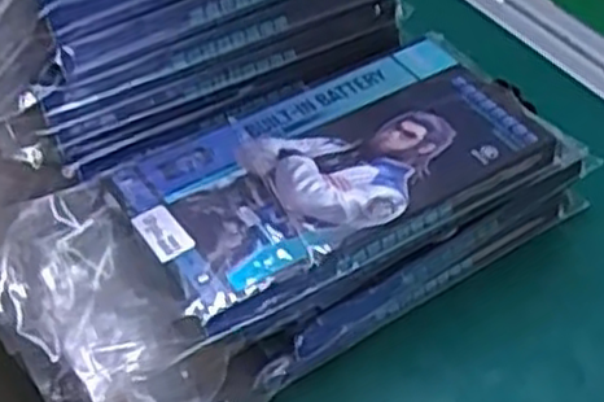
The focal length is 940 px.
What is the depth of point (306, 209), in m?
0.380
